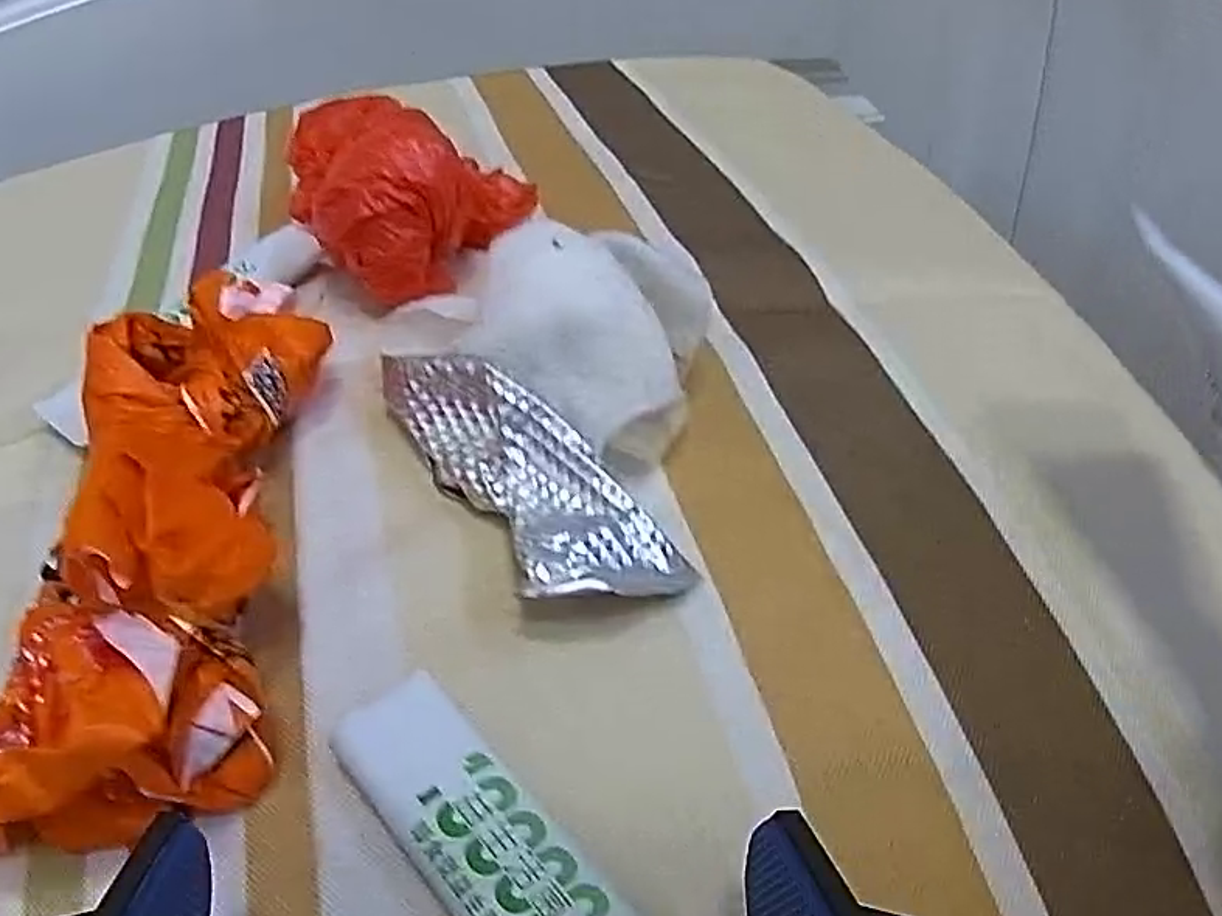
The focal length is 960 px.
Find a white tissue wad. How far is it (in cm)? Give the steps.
Position in the image: (589, 333)
Edges: (475, 309), (682, 366)
Size in pixels = √((682 - 475)² + (366 - 309)²) = 215 px
Actual size ≈ 4.3 cm
Distance = focal length · actual size / size in pixels = 960 · 4.3 / 215 = 19.2 cm
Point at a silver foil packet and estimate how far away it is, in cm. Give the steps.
Position in the image: (542, 503)
Edges: (489, 515), (580, 435)
Size in pixels = √((580 - 489)² + (515 - 435)²) = 121 px
Actual size ≈ 2.3 cm
Distance = focal length · actual size / size in pixels = 960 · 2.3 / 121 = 18.2 cm
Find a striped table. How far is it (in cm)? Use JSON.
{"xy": [946, 550], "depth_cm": 17.0}
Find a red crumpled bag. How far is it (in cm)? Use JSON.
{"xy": [395, 201], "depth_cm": 21.5}
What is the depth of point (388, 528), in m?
0.19
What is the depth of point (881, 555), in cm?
17.1
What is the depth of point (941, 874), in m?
0.13
